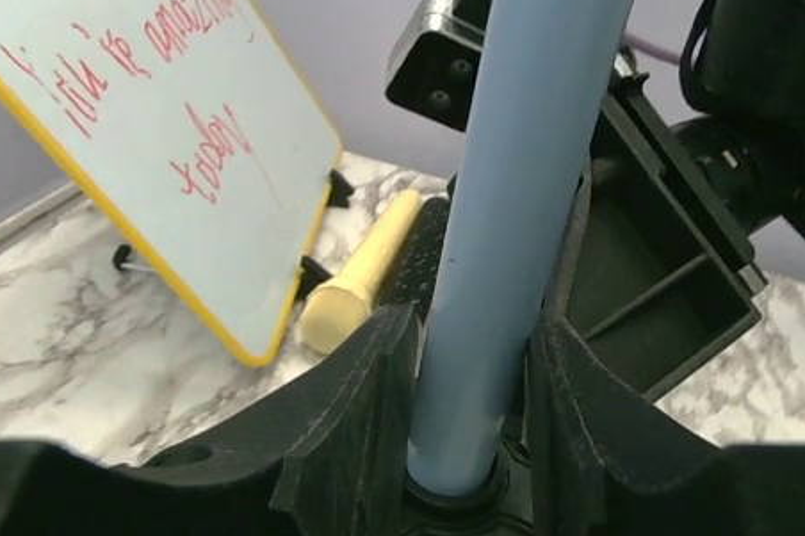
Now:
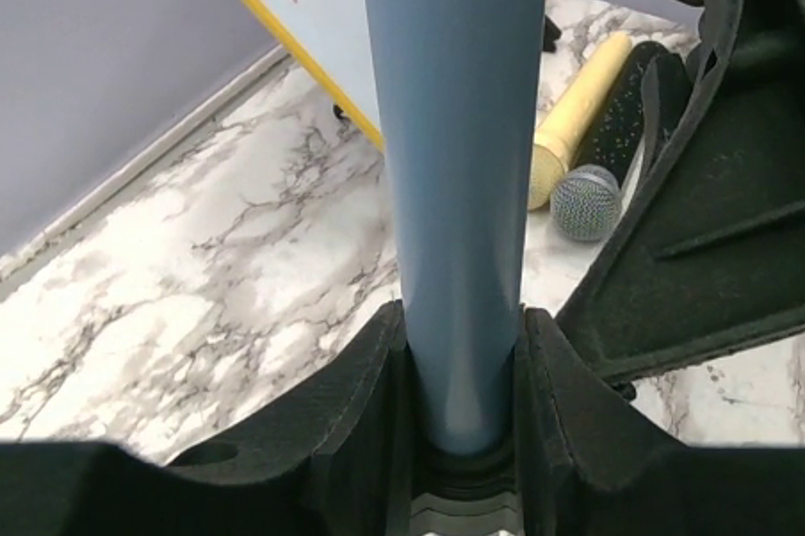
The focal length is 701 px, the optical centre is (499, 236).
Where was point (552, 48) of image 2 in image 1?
[346, 204]
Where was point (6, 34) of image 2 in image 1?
out of view
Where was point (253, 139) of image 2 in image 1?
[10, 294]
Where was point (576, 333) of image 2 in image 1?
moved
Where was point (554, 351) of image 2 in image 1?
on the gripper
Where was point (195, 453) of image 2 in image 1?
on the gripper
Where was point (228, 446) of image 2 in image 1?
on the gripper
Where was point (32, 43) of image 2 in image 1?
out of view
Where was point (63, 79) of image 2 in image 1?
out of view
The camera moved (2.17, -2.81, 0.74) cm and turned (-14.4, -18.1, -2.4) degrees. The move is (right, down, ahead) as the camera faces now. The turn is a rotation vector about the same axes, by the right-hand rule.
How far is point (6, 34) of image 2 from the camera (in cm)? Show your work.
In image 1: out of view, so can't triangulate
Depth by eye: about 44.0 cm
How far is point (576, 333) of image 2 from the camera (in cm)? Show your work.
In image 1: it moved, so can't triangulate
Depth by eye: about 15.3 cm
